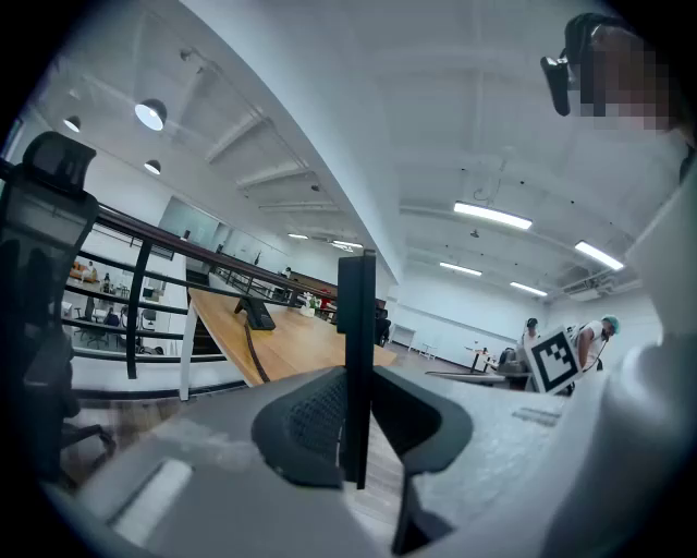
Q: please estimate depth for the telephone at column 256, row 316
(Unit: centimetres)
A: Depth: 67.2 centimetres.
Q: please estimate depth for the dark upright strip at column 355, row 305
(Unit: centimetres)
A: Depth: 10.2 centimetres.
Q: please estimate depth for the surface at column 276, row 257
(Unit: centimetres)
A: Depth: 617.4 centimetres.
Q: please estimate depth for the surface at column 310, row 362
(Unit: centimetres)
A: Depth: 56.1 centimetres.
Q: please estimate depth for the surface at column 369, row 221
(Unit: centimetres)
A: Depth: 257.1 centimetres.
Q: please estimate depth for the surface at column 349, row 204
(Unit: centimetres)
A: Depth: 201.7 centimetres.
